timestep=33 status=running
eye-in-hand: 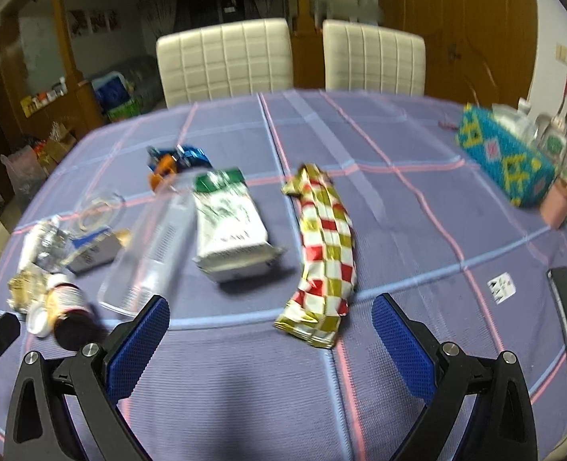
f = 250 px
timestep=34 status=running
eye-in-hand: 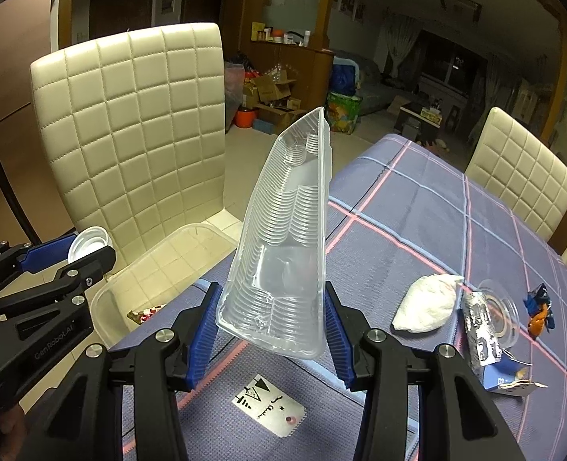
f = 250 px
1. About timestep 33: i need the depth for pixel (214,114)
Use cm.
approx. 44.9cm
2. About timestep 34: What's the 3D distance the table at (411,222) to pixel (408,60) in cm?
approx. 599.0cm
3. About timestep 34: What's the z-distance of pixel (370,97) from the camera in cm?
approx. 294.6cm
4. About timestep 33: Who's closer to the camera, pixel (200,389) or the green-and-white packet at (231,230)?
pixel (200,389)
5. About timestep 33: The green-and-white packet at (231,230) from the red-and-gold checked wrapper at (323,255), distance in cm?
approx. 7.0cm
